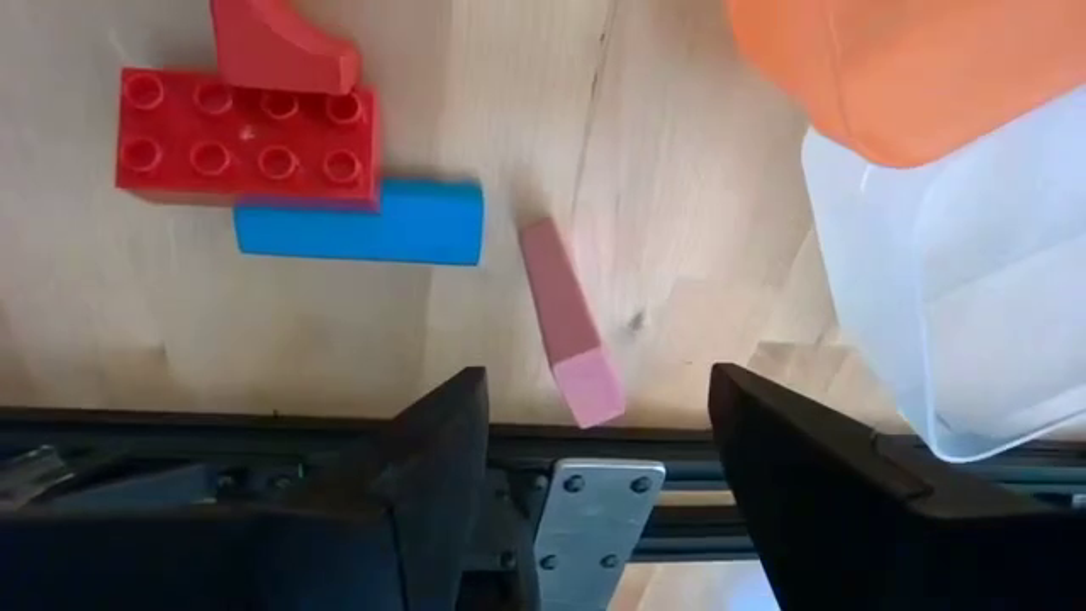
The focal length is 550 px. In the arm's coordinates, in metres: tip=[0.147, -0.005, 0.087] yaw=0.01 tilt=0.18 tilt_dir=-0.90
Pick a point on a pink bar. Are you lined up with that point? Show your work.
Pink bar: at (569, 323)
Spot straight below the gripper: (566, 296)
Error right in the image ≈ 0.000 m
Error up in the image ≈ -0.004 m
Image right, in the arm's axes = (cos(yaw), sin(yaw)) = (cos(0.01), sin(0.01)) = (1.000, 0.010)
Image up, in the arm's axes = (-sin(yaw), cos(yaw)) = (-0.010, 1.000)
Move = error right × image right + error up × image up = 0.000 × (1.000, 0.010) + (-0.004) × (-0.010, 1.000) = (0.000, -0.004) m
New position = tip + move = (0.147, -0.005) + (0.000, -0.004) = (0.147, -0.009) m
Length of the move = √(0.000² + (-0.004)²) = 0.004 m
Lined up (within 0.02 m)? 0.004 < 0.02, so yes
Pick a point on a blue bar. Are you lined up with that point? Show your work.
Blue bar: at (362, 221)
Spot straight below the gripper: (566, 296)
Error right in the image ≈ -0.059 m
Error up in the image ≈ 0.009 m
Image right, in the arm's axes = (cos(yaw), sin(yaw)) = (cos(0.01), sin(0.01)) = (1.000, 0.010)
Image up, in the arm's axes = (-sin(yaw), cos(yaw)) = (-0.010, 1.000)
Move = error right × image right + error up × image up = -0.059 × (1.000, 0.010) + 0.009 × (-0.010, 1.000) = (-0.059, 0.008) m
New position = tip + move = (0.147, -0.005) + (-0.059, 0.008) = (0.088, 0.003) m
Length of the move = √((-0.059)² + 0.008²) = 0.060 m
Lined up (within 0.02 m)? 0.060 ≥ 0.02, so no
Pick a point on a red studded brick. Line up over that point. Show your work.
Red studded brick: at (250, 138)
Spot straight below the gripper: (566, 296)
Error right in the image ≈ -0.081 m
Error up in the image ≈ 0.038 m
Image right, in the arm's axes = (cos(yaw), sin(yaw)) = (cos(0.01), sin(0.01)) = (1.000, 0.010)
Image up, in the arm's axes = (-sin(yaw), cos(yaw)) = (-0.010, 1.000)
Move = error right × image right + error up × image up = -0.081 × (1.000, 0.010) + 0.038 × (-0.010, 1.000) = (-0.081, 0.037) m
New position = tip + move = (0.147, -0.005) + (-0.081, 0.037) = (0.066, 0.032) m
Length of the move = √((-0.081)² + 0.037²) = 0.089 m
Lined up to begin with (within 0.02 m)? 0.089 ≥ 0.02, so no
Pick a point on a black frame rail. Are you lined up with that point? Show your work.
Black frame rail: at (679, 530)
Spot straight below the gripper: (566, 296)
Error right in the image ≈ 0.069 m
Error up in the image ≈ -0.166 m
Image right, in the arm's axes = (cos(yaw), sin(yaw)) = (cos(0.01), sin(0.01)) = (1.000, 0.010)
Image up, in the arm's axes = (-sin(yaw), cos(yaw)) = (-0.010, 1.000)
Move = error right × image right + error up × image up = 0.069 × (1.000, 0.010) + (-0.166) × (-0.010, 1.000) = (0.071, -0.165) m
New position = tip + move = (0.147, -0.005) + (0.071, -0.165) = (0.218, -0.170) m
Length of the move = √(0.071² + (-0.165)²) = 0.180 m
Lined up (within 0.02 m)? 0.180 ≥ 0.02, so no
